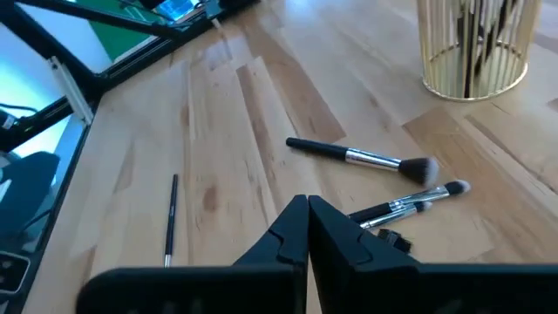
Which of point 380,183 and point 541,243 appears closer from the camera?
point 541,243

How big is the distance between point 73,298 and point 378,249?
35.1 centimetres

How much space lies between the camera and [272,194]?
0.263 meters

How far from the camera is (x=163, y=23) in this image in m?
0.577

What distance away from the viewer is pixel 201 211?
0.289 m

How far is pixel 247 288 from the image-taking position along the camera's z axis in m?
0.035

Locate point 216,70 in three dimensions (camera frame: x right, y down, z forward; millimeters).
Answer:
(-111, -143, 463)

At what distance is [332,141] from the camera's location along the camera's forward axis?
0.893ft

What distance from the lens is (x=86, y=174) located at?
43.6cm

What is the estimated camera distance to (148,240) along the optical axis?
0.295m

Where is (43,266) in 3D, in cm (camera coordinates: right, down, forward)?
(-29.5, 13.3, 34.2)

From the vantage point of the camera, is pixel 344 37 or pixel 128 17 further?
pixel 128 17

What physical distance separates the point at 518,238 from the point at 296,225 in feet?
0.546

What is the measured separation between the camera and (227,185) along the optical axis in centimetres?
29.6

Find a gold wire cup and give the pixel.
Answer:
[473, 48]

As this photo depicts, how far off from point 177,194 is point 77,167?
0.874 feet

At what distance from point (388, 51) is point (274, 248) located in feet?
1.026

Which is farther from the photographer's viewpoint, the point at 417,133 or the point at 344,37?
the point at 344,37
